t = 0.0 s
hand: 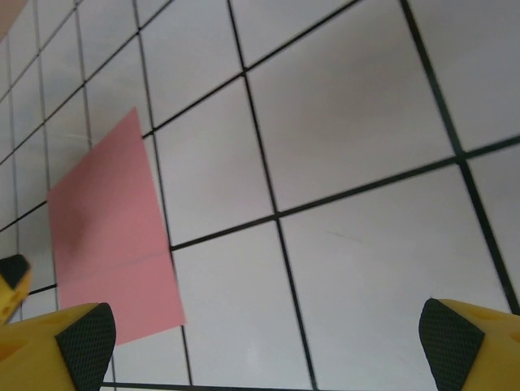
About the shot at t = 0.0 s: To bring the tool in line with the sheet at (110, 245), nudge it left.
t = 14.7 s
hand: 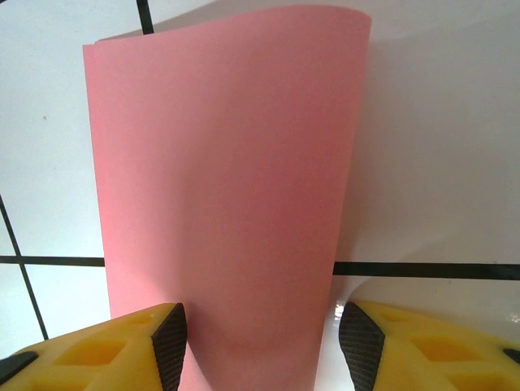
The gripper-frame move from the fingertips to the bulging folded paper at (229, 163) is 1.0 centimeters to the left, 4.3 centimeters up and 1.3 centimeters forward.
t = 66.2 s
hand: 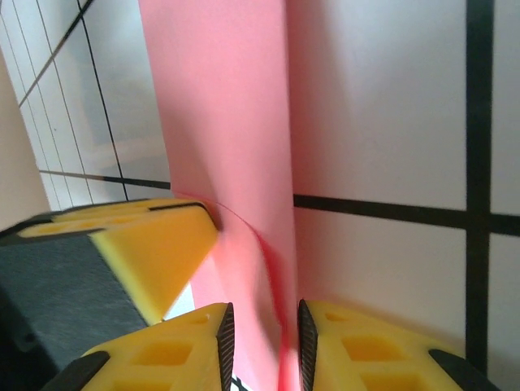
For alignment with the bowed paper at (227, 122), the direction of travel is left.
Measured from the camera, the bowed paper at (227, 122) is 10.6 centimeters away.
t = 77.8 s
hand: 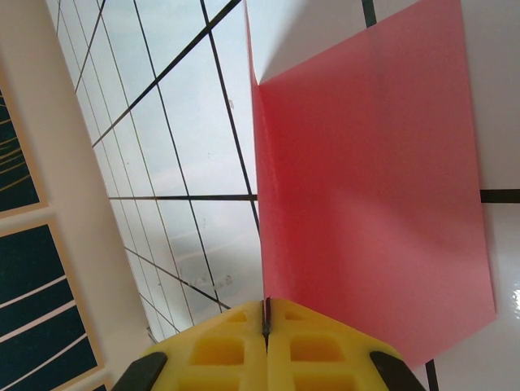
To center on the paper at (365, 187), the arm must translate right.
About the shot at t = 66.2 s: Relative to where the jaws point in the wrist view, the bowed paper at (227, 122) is 4.8 centimeters up.
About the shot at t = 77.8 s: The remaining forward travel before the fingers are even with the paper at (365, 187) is 4.5 centimeters.
